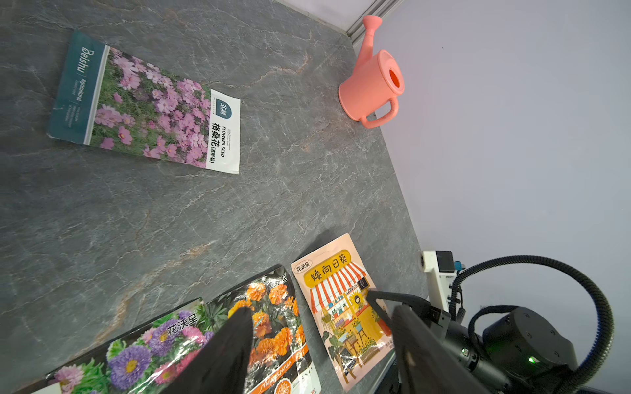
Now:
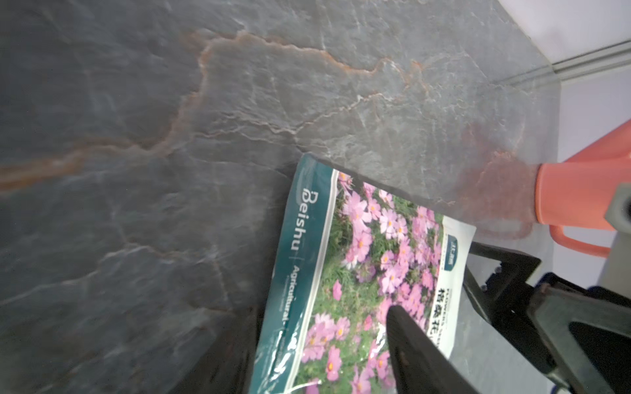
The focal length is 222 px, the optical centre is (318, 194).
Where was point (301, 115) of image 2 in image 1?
[79, 22]
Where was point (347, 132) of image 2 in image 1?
[118, 35]
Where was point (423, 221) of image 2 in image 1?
[189, 85]
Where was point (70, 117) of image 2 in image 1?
out of view
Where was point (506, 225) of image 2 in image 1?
[306, 112]
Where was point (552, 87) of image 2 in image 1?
[337, 39]
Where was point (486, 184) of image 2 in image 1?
[271, 83]
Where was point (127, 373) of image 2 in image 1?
out of view
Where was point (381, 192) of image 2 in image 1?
[148, 64]
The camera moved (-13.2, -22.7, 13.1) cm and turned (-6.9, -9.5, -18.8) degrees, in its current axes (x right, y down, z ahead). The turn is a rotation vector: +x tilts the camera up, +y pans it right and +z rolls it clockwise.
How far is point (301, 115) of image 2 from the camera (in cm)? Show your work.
Match in image 1: (79, 22)
Lens distortion: small, but non-square pixels can throw off triangulation
Estimated depth ≈ 10.8 cm
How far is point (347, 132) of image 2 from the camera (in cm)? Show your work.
Match in image 1: (118, 35)
Lens distortion: small, but non-square pixels can throw off triangulation
Estimated depth ≈ 12.4 cm
